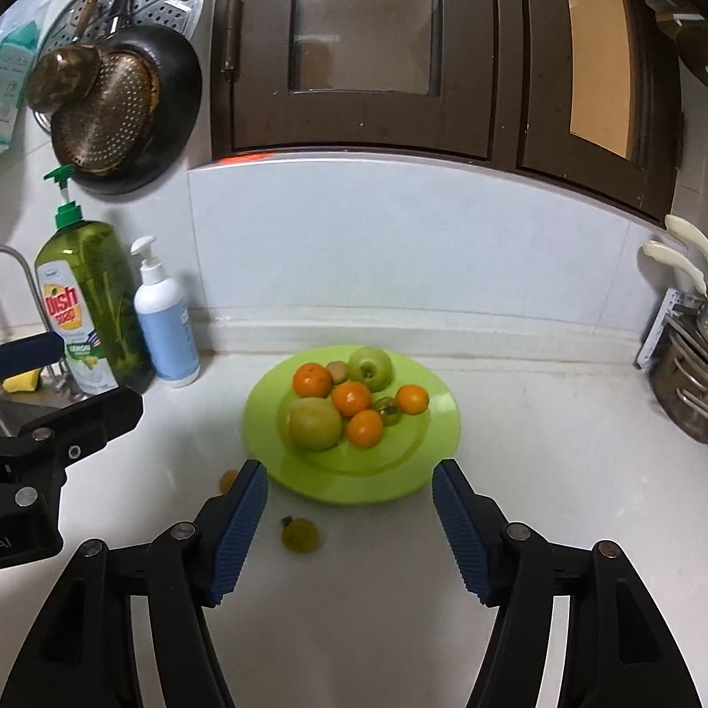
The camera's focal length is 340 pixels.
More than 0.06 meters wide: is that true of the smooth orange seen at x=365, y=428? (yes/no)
no
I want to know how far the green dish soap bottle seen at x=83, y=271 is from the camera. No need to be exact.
roughly 0.26 meters
